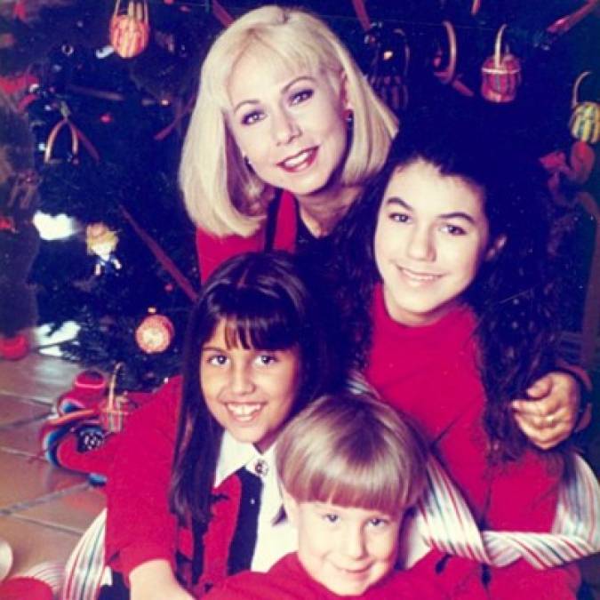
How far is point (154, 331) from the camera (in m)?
1.11
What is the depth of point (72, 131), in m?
1.11
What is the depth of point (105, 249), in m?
1.13
